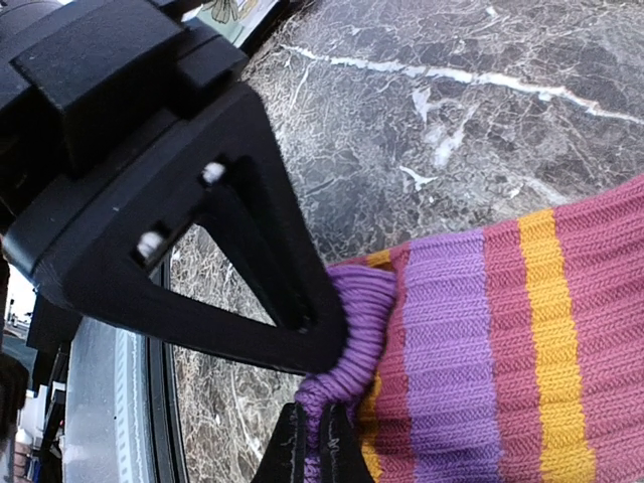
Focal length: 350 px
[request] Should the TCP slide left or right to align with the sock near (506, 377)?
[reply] Right
